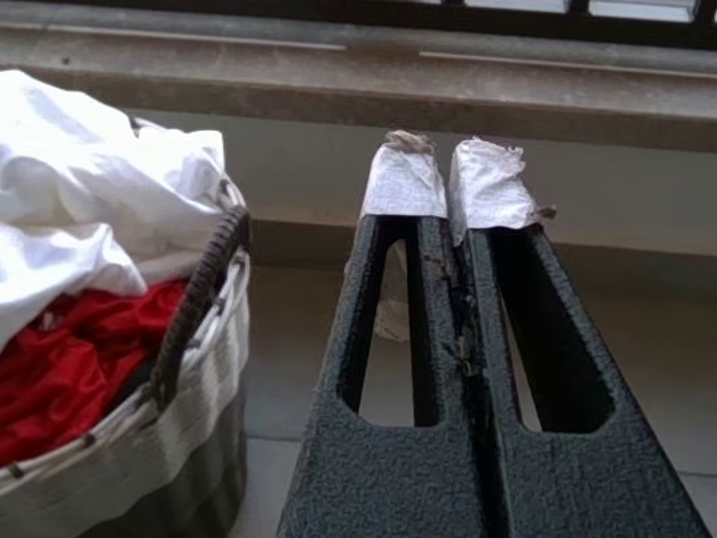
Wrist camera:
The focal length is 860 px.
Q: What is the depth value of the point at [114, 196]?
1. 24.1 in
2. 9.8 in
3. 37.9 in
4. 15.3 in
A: 1
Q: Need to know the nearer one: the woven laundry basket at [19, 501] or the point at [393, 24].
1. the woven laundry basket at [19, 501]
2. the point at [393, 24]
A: 1
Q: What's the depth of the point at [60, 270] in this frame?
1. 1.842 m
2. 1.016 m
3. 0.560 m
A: 3
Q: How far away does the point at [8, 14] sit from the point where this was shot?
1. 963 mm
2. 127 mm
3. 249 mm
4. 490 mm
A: 1
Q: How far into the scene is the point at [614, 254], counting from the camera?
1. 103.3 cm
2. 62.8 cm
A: 1
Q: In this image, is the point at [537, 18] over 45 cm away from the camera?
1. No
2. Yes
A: 2
